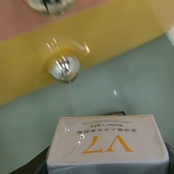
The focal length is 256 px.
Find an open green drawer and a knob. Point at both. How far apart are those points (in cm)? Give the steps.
Open green drawer: pixel (3, 134), depth: about 25.5 cm
Knob: pixel (64, 68), depth: about 16.3 cm
Offset in the image plane: about 9.2 cm
Depth offset = 25.5 - 16.3 = 9.2 cm
Straight-line distance = sqrt(offset in the image plane^2 + depth offset^2) = sqrt(9.2^2 + 9.2^2) = 13.0 cm
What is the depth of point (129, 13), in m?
0.162
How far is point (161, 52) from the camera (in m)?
0.244
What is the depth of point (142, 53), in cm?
26.1
